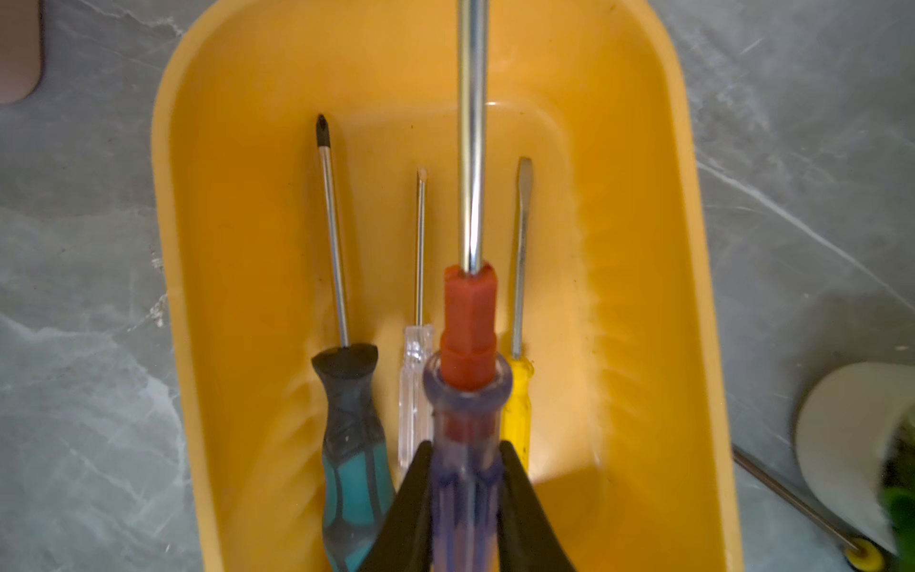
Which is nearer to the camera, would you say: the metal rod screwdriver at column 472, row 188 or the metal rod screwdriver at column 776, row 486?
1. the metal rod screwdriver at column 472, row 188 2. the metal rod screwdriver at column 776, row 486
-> 1
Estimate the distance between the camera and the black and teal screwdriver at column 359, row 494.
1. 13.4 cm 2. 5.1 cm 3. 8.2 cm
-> 1
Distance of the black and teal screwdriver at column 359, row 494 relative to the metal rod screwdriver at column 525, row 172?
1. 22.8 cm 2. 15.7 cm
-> 2
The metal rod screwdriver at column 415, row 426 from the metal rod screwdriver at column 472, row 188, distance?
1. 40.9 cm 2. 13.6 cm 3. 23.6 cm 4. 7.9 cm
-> 2
